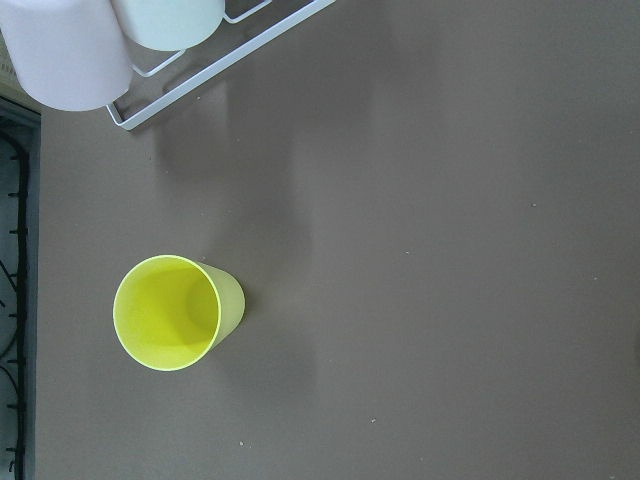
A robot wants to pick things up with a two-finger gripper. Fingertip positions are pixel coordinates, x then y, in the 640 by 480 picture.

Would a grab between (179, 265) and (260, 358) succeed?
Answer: No

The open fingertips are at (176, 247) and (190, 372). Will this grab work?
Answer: Yes

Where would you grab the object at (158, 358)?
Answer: [[177, 247], [195, 372]]

